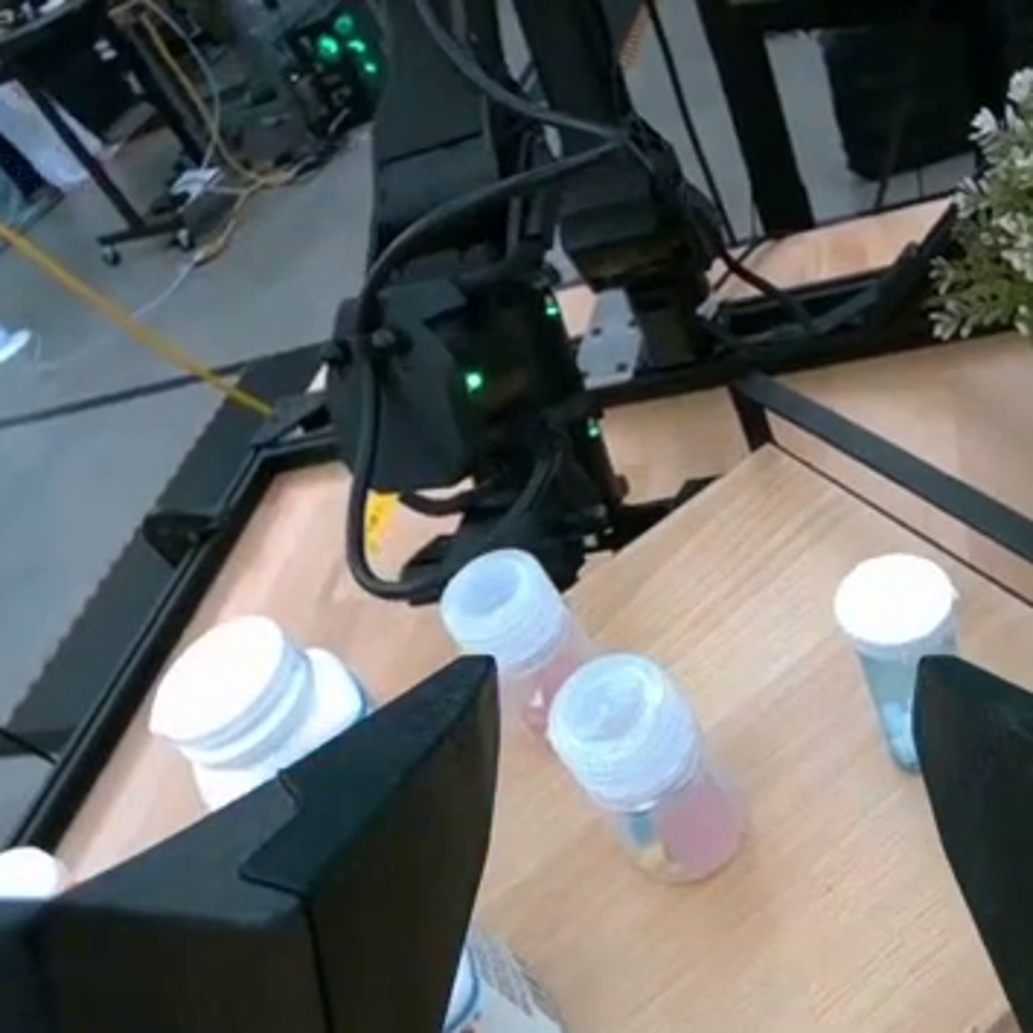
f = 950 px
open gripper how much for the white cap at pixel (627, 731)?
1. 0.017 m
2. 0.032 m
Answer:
2
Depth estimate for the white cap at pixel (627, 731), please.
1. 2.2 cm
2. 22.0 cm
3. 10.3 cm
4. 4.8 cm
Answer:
2
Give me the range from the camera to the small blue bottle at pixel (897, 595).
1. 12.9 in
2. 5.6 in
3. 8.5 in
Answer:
3
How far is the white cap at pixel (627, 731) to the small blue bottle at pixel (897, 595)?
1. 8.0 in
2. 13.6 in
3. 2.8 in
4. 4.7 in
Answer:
3
